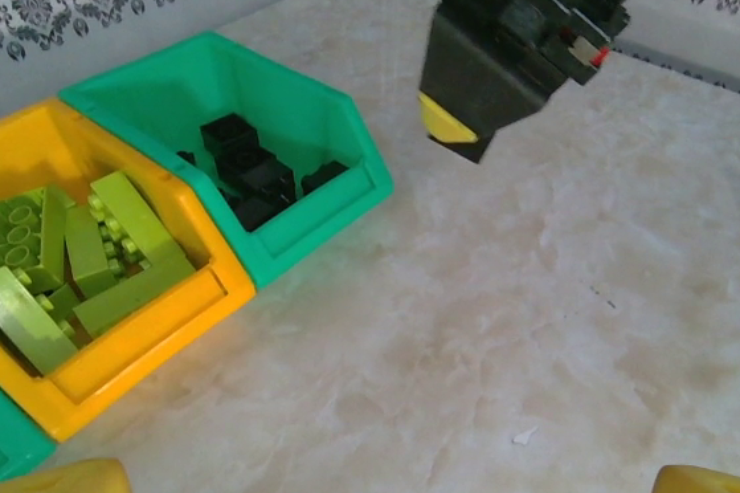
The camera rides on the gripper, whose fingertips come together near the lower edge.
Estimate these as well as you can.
The distance separating the lime green lego at (1, 296) from the fingertips is 23.6 cm.
The end effector points straight at the orange-yellow bin at (45, 143) after shifting 21.7 cm to the left and 1.8 cm up.
The lateral offset of the green bin at (154, 102) from the gripper fingertips is 16.8 cm to the left.
